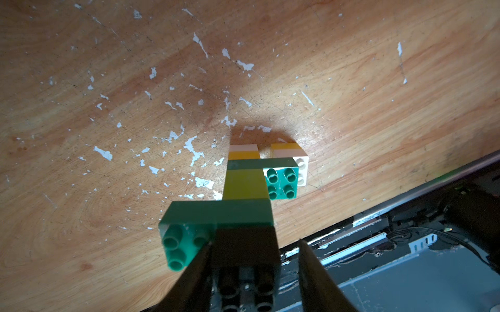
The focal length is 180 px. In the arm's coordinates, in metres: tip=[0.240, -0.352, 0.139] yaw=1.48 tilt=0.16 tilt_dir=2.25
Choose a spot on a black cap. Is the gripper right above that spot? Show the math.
Black cap: at (244, 248)
Going straight down, the gripper lands at: (253, 250)
Gap right in the picture ≈ -0.005 m
Gap up in the picture ≈ 0.014 m
Picture right, in the arm's axes = (cos(yaw), sin(yaw)) = (cos(1.48), sin(1.48)) = (0.091, 0.996)
Picture up, in the arm's axes = (-sin(yaw), cos(yaw)) = (-0.996, 0.091)
Move = gap right · picture right + gap up · picture up = -0.005 · (0.091, 0.996) + 0.014 · (-0.996, 0.091) = (-0.014, -0.004) m
Target = tip + move = (0.240, -0.352) + (-0.014, -0.004) = (0.226, -0.356) m
Distance to move = √((-0.014)² + (-0.004)²) = 0.015 m
Lined up (within 0.02 m)? 0.015 < 0.02, so yes
